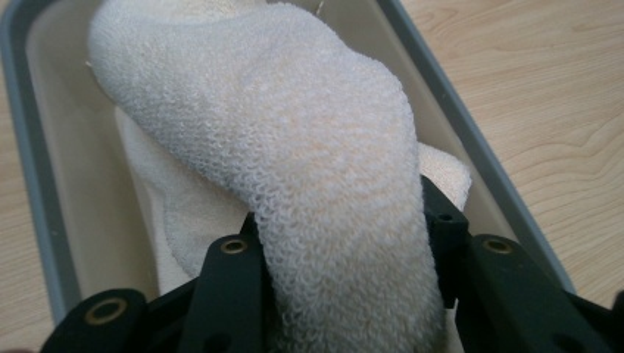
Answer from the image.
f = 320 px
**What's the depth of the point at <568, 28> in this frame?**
Around 0.309 m.

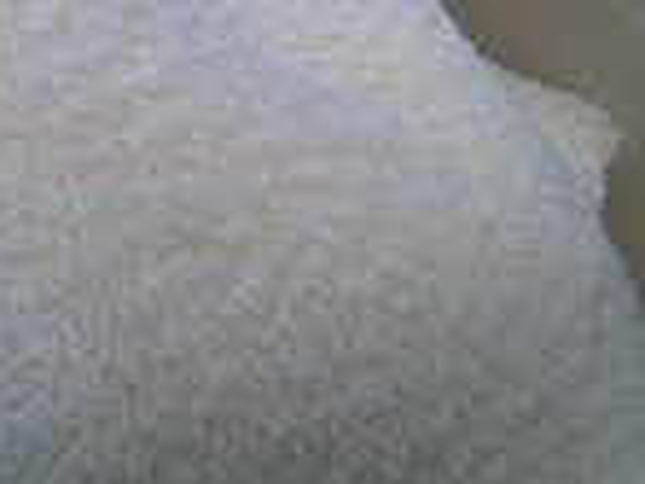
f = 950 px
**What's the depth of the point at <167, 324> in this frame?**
Around 0.074 m.

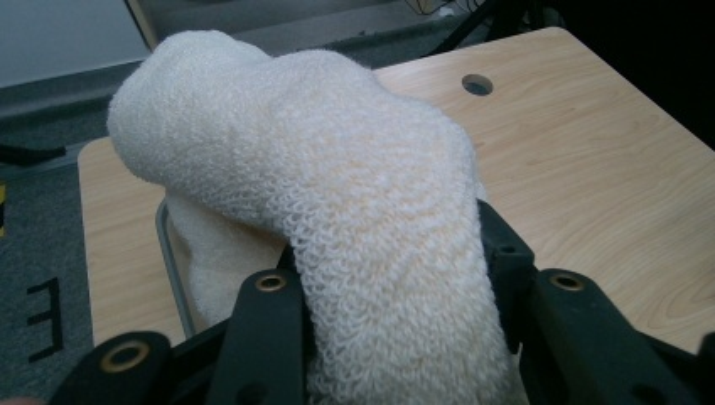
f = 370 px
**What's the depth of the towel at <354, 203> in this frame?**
Around 0.078 m.

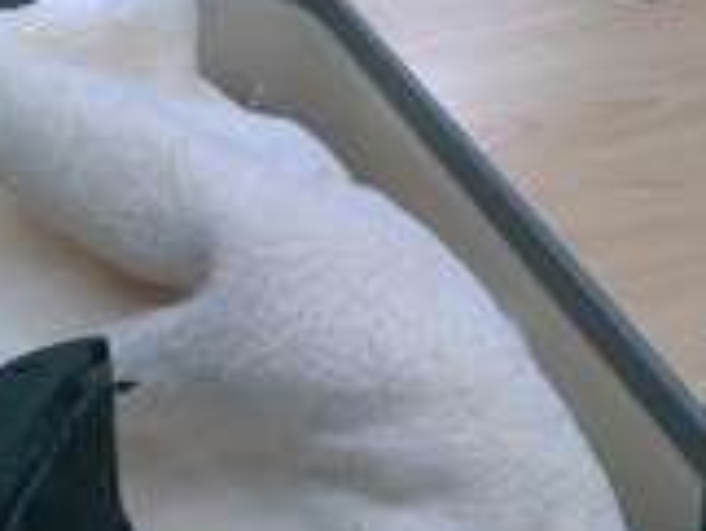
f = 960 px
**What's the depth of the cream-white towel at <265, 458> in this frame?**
Around 0.195 m.

